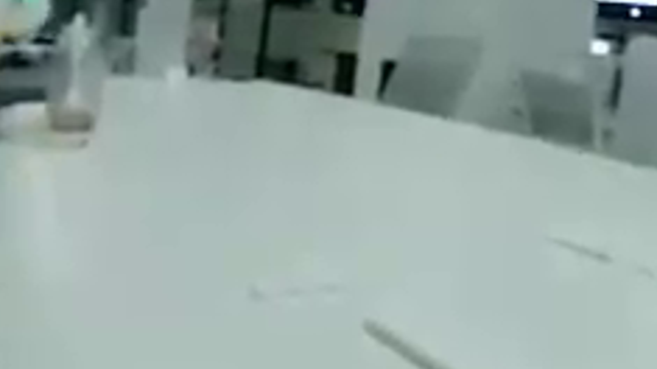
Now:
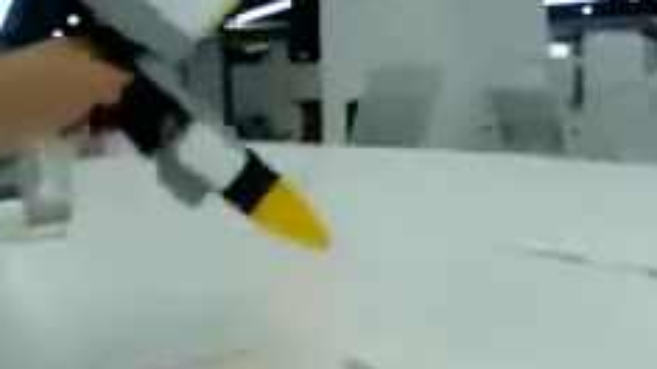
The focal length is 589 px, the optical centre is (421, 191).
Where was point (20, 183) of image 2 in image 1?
[48, 87]
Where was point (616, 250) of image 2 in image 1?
[641, 255]
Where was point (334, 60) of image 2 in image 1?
[376, 17]
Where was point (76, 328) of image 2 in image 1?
[91, 244]
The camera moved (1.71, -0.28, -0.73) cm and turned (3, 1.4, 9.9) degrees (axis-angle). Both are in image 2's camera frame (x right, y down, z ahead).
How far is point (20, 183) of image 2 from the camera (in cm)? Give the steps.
Same point in image 1: (48, 87)
Lens distortion: too large to triangulate
Depth by eye ~ 66.1 cm
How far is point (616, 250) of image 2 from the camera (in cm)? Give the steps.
Same point in image 1: (641, 255)
Lens distortion: too large to triangulate
Depth by eye ~ 48.1 cm
